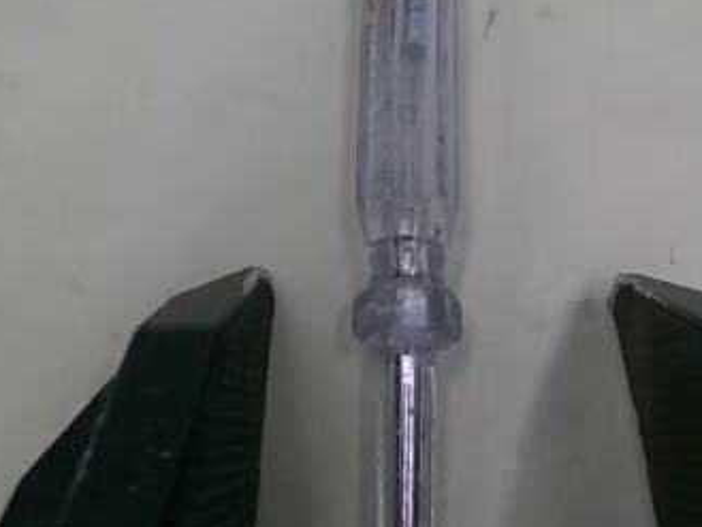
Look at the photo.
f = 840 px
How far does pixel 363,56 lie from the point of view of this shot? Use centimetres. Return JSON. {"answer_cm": 11.4}
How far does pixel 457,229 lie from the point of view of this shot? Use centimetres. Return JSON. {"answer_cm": 10.8}
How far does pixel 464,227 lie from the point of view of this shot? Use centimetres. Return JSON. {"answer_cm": 10.8}
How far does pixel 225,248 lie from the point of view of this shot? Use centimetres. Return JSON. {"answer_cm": 10.6}
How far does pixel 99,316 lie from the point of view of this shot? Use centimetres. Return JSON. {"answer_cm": 10.2}
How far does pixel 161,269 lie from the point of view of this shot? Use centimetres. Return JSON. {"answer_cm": 10.5}
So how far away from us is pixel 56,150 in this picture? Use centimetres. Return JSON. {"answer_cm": 11.0}
